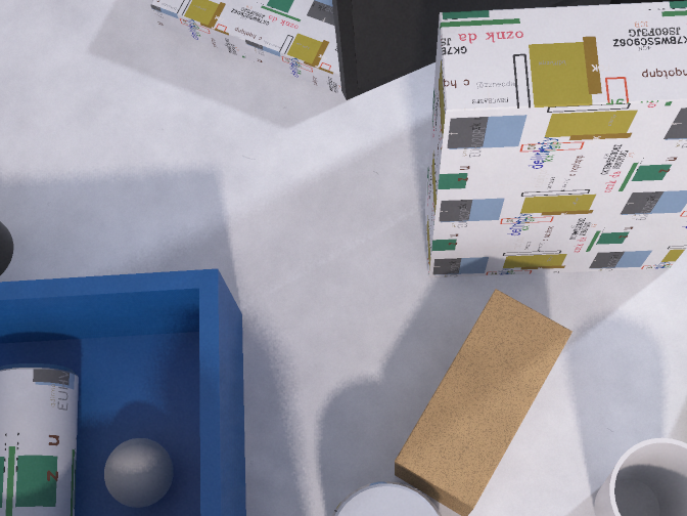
measured depth of the ball located at column 138, row 472 (millimeters): 749
estimated depth of the point at column 133, row 488 (millimeters): 749
the box located at column 481, row 402 distance to camera (millimeters): 718
depth reading for the point at column 428, row 391 (millimeters): 810
sensor-to-point at column 438, row 255 distance (millimeters): 783
